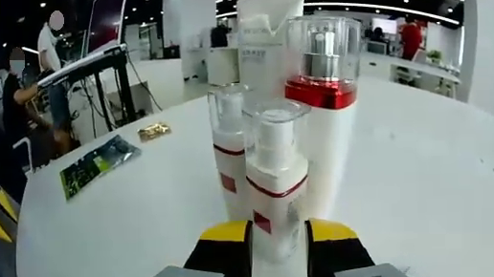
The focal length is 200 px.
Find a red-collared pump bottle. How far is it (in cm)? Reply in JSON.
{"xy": [278, 165], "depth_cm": 9.8}
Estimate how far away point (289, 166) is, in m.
0.10
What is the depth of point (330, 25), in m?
0.09
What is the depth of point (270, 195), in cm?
10.1
